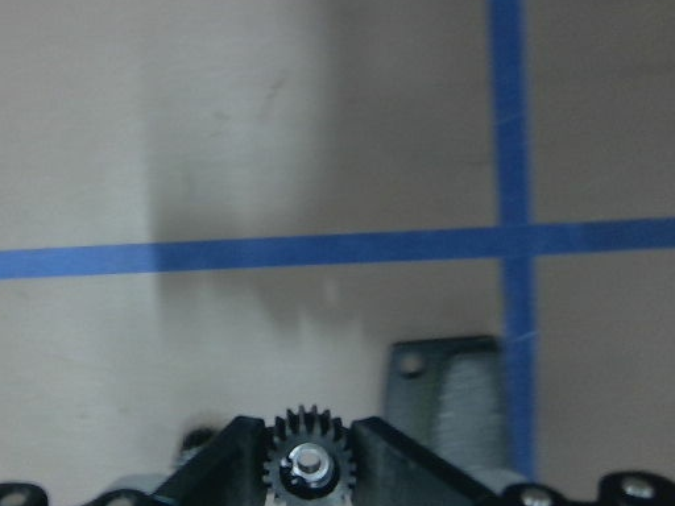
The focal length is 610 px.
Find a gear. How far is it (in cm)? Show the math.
Location: (310, 468)
Edge pixels: (266, 460), (352, 460)
Span in pixels = 352 − 266 = 86 px
Actual span ≈ 1.9 cm
Depth = focal length × actual span / span in pixels = 610 × 1.9 / 86 = 13.5 cm
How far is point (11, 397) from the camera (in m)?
0.216
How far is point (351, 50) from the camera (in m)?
0.184
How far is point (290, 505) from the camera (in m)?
0.108
